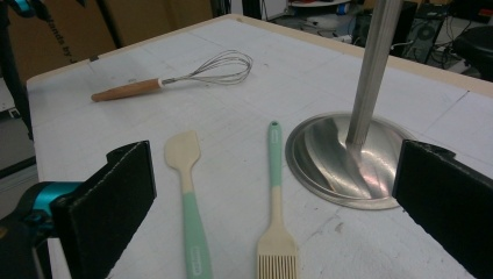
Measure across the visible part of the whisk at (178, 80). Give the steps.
Actual span ≈ 28.2 cm
Endpoints: (96, 101), (252, 62)
Span in pixels = √((252 - 96)² + (101 - 62)²) = 161 px
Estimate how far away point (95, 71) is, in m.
0.529
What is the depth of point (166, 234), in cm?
22.6
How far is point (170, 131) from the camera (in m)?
0.342
